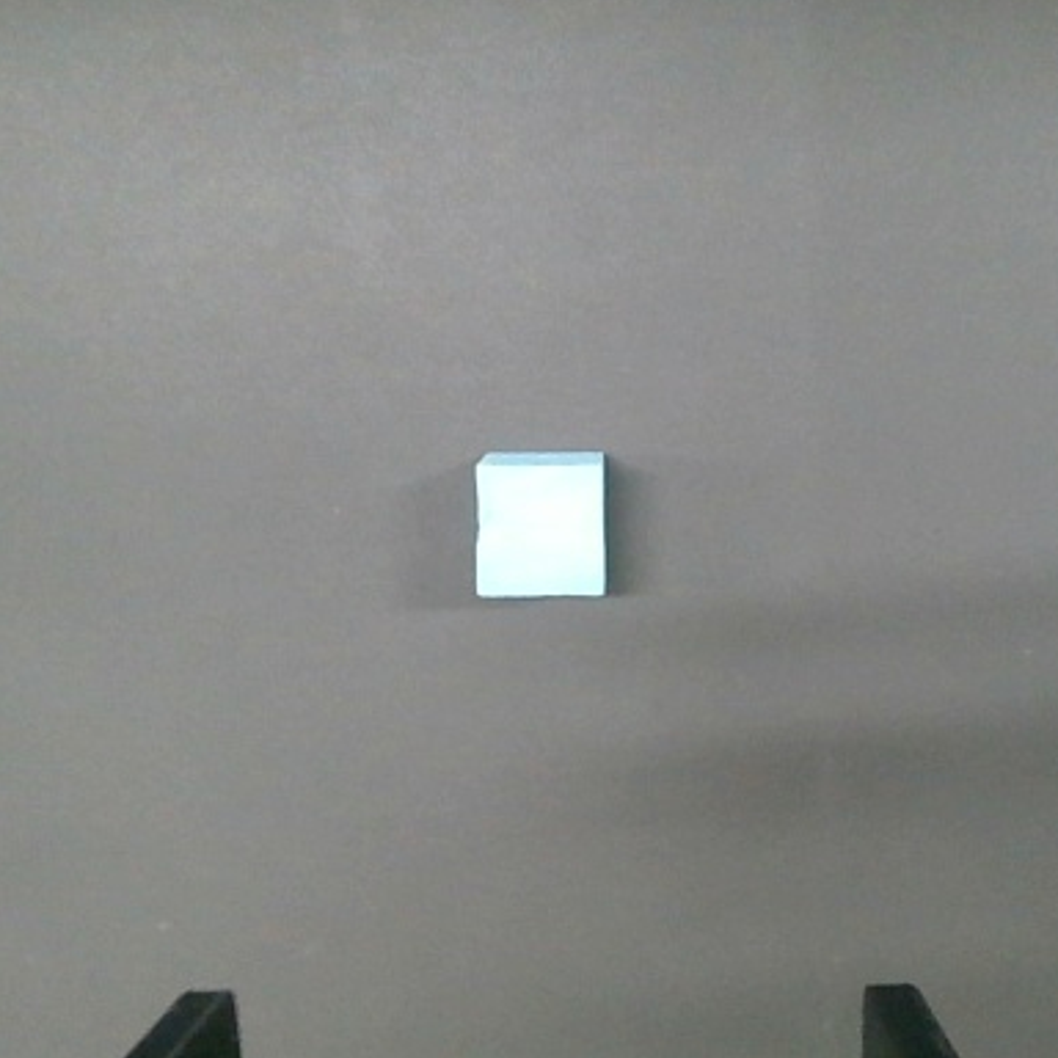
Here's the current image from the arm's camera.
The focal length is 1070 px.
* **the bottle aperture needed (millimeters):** not in view
* **the blue block aperture needed (millimeters):** 61
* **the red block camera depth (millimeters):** not visible
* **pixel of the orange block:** not found
